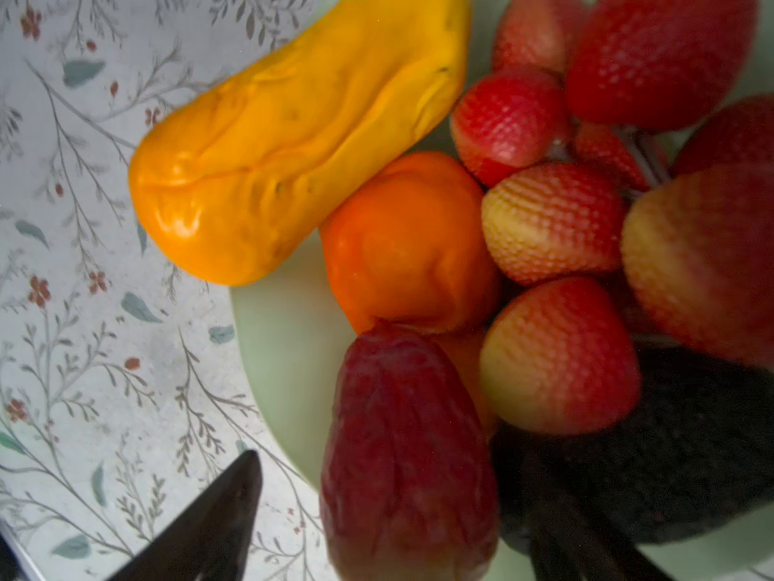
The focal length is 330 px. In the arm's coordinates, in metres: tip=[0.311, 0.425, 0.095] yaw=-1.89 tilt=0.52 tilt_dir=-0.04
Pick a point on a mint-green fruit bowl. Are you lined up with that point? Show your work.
Mint-green fruit bowl: at (291, 331)
Where the gripper would land: (389, 469)
Error right in the image ≈ -0.048 m
Error up in the image ≈ 0.033 m
Image right, in the arm's axes = (cos(yaw), sin(yaw)) = (cos(-1.89), sin(-1.89)) = (-0.314, -0.949)
Image up, in the arm's axes = (-sin(yaw), cos(yaw)) = (0.949, -0.314)
Move = error right × image right + error up × image up = -0.048 × (-0.314, -0.949) + 0.033 × (0.949, -0.314) = (0.046, 0.035) m
Target = tip + move = (0.311, 0.425) + (0.046, 0.035) = (0.357, 0.460) m
Distance to move = √(0.046² + 0.035²) = 0.058 m
Lined up (within 0.02 m)? 0.058 ≥ 0.02, so no
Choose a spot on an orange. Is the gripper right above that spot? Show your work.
Orange: at (414, 273)
Where the gripper would land: (389, 469)
Error right in the image ≈ 0.007 m
Error up in the image ≈ 0.053 m
Image right, in the arm's axes = (cos(yaw), sin(yaw)) = (cos(-1.89), sin(-1.89)) = (-0.314, -0.949)
Image up, in the arm's axes = (-sin(yaw), cos(yaw)) = (0.949, -0.314)
Move = error right × image right + error up × image up = 0.007 × (-0.314, -0.949) + 0.053 × (0.949, -0.314) = (0.048, -0.023) m
Target = tip + move = (0.311, 0.425) + (0.048, -0.023) = (0.359, 0.402) m
Distance to move = √(0.048² + (-0.023)²) = 0.053 m
Lined up (within 0.02 m)? 0.053 ≥ 0.02, so no
